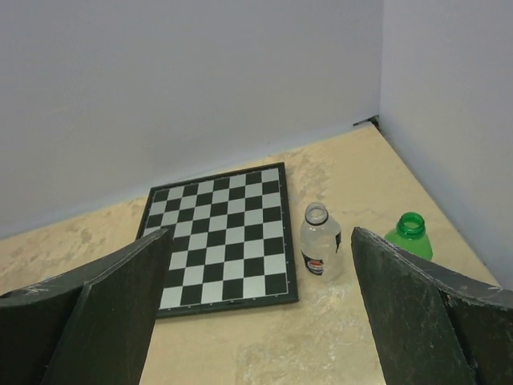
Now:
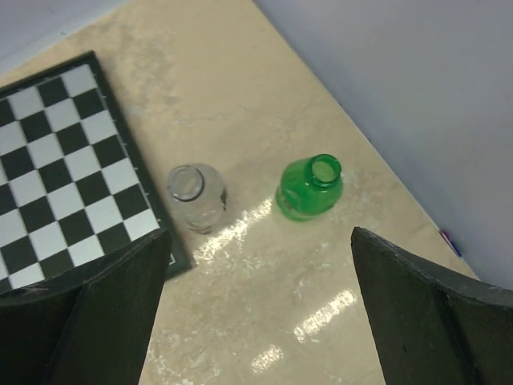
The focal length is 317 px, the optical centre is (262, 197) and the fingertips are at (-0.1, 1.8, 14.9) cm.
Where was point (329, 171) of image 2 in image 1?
[415, 224]
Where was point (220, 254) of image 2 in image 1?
[323, 304]
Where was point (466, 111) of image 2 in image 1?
out of view
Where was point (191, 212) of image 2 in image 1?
[312, 239]
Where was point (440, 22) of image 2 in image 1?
out of view
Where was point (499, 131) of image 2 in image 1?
out of view
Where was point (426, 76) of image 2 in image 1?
out of view
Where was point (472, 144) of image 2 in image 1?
out of view
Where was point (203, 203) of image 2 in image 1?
[323, 233]
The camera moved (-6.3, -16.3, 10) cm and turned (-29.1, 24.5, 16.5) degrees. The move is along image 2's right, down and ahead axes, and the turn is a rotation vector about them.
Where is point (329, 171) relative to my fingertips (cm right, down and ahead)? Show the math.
Match in image 1: (415, 224)
Lens distortion: small
Corrected for the turn = (415, 224) rotated by (29.1, -24.5, -16.5) degrees = (254, 33)
Disparity in y = 33 − 171 = -138 px
Pixels from centre = 33 − 197 = -164 px
Depth = (focal length × move down − pixels from centre × move ahead) ÷ disparity = (317 × (-16.3) − (-164) × 10) ÷ (-138) = (-5167.1 − (-1640)) ÷ (-138) = -3527.1 ÷ (-138) = 25.6 cm
Right of the camera = (x − centre x) × depth ÷ focal length = (329 − 262) × 25.6 ÷ 317 = 5.4 cm
Down from the camera = (y − centre y) × depth ÷ focal length = (171 − 197) × 25.6 ÷ 317 = -2.1 cm
From the fingertips = (right, down, depth) − fingertips = (5.4, -2.1, 25.6) − (-0.1, 1.8, 14.9) = (5.5, -3.9, 10.7) cm
Between the fingers? no
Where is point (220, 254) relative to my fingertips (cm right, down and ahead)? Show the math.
Match in image 1: (323, 304)
Lens distortion: small
Corrected for the turn = (323, 304) rotated by (29.1, -24.5, -16.5) degrees = (188, 137)
Disparity in y = 137 − 254 = -117 px
Pixels from centre = 137 − 197 = -60 px
Depth = (focal length × move down − pixels from centre × move ahead) ÷ disparity = (317 × (-16.3) − (-60) × 10) ÷ (-117) = (-5167.1 − (-600)) ÷ (-117) = -4567.1 ÷ (-117) = 39.0 cm
Right of the camera = (x − centre x) × depth ÷ focal length = (220 − 262) × 39.0 ÷ 317 = -5.2 cm
Down from the camera = (y − centre y) × depth ÷ focal length = (254 − 197) × 39.0 ÷ 317 = 7.0 cm
From the fingertips = (right, down, depth) − fingertips = (-5.2, 7.0, 39.0) − (-0.1, 1.8, 14.9) = (-5.1, 5.2, 24.1) cm
Between the fingers? no
